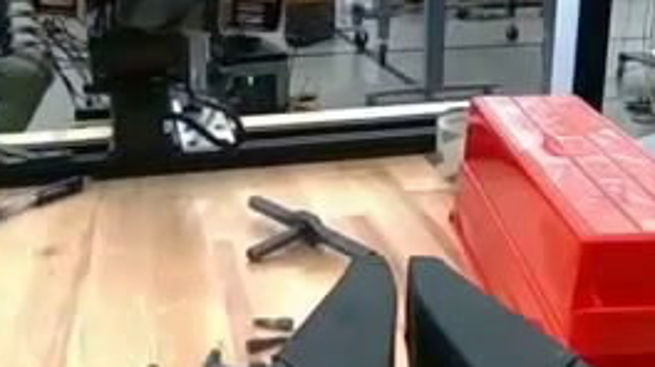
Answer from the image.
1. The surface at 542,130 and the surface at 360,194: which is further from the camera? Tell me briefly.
the surface at 360,194
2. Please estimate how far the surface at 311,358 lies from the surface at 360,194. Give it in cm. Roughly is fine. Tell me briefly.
Close to 60 centimeters.
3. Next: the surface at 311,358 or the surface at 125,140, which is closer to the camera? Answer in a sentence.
The surface at 311,358 is closest.
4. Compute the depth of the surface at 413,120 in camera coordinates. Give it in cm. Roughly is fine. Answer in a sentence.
Its depth is about 78 centimeters.
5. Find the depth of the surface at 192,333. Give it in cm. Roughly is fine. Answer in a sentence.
The camera is 47 centimeters from the surface at 192,333.
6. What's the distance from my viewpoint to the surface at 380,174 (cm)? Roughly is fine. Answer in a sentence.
The depth is 71 centimeters.
